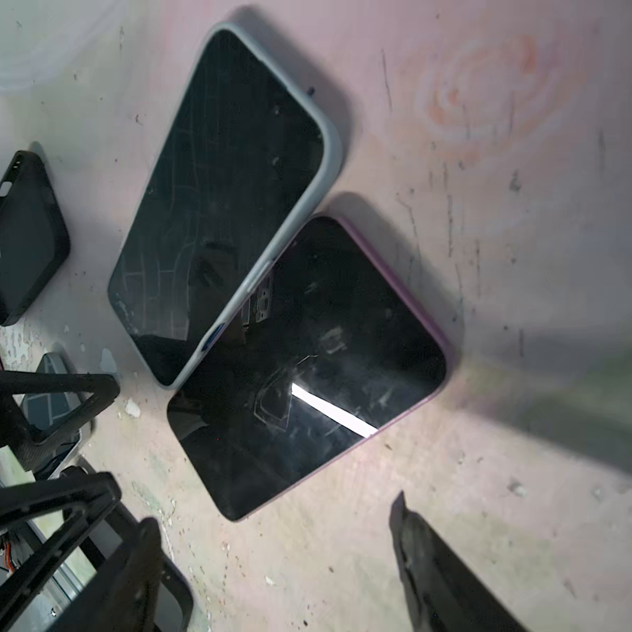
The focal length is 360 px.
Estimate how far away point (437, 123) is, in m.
0.108
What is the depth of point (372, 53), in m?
0.115
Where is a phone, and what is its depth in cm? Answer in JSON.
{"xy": [247, 167], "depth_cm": 13.8}
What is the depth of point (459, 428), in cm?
12.2
